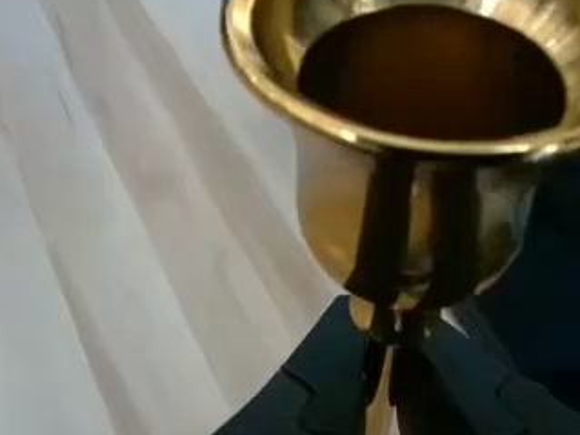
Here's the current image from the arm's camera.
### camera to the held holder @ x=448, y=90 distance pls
The camera is 3.3 inches from the held holder @ x=448, y=90.

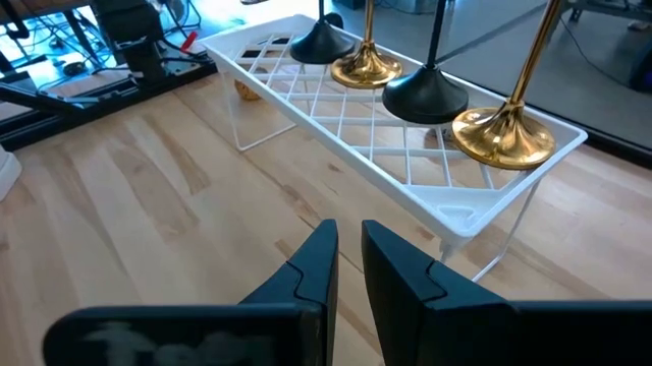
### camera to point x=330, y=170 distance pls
The camera is 17.1 inches from point x=330, y=170.

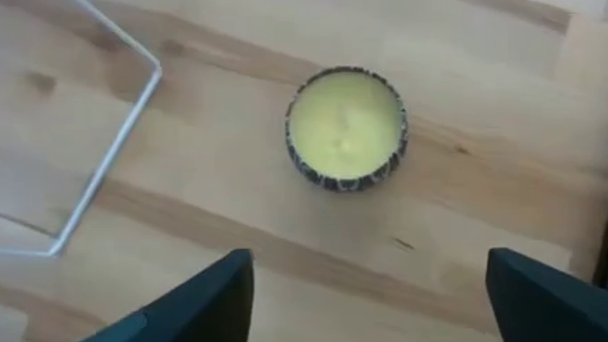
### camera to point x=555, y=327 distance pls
The camera is 3.0 inches from point x=555, y=327.

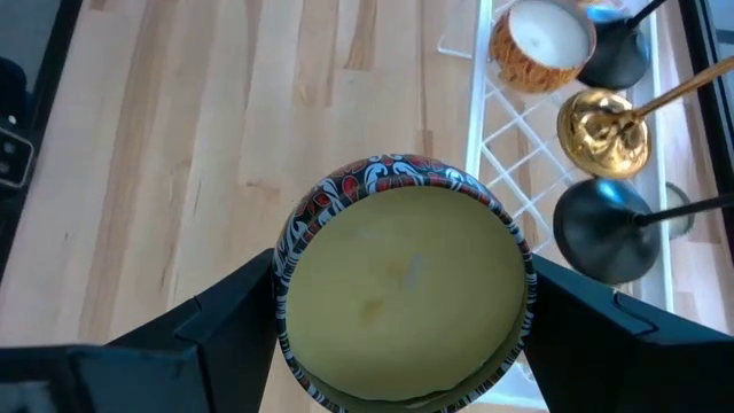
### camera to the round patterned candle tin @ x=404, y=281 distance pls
The camera is 3.6 inches from the round patterned candle tin @ x=404, y=281.

